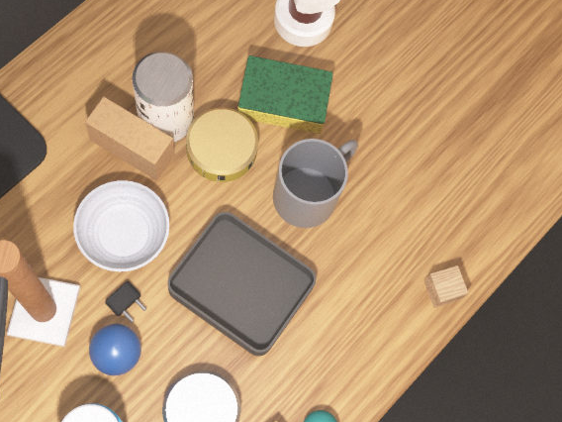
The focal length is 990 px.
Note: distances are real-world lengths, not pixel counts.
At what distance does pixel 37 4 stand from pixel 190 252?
317mm

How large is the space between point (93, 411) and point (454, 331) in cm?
42.9

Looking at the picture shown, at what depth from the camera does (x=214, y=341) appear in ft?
3.701

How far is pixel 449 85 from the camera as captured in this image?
4.084 ft

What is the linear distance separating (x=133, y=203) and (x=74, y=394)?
227 mm

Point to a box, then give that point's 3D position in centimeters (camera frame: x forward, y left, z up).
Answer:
(130, 138), at (112.6, 17.1, 8.3)

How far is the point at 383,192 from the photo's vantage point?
1196mm

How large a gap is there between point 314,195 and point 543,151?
29.8cm

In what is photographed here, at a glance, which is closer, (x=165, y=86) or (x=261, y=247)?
(x=165, y=86)

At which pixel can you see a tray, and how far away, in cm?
(241,283), 114.7 cm

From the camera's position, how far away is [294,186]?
1185 millimetres

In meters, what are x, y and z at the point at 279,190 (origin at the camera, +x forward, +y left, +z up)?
(1.115, 0.002, 0.023)

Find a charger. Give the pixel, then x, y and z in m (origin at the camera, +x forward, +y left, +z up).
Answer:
(124, 300), at (1.119, 0.177, -0.101)

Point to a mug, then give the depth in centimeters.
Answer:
(311, 181), 118.9 centimeters

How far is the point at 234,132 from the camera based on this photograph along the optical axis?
1.166 metres

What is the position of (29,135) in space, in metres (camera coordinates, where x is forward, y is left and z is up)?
(1.171, 0.297, 0.089)

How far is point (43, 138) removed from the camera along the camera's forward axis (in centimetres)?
117.3

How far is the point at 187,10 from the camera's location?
124.6 centimetres

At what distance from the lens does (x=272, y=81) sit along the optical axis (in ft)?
3.888
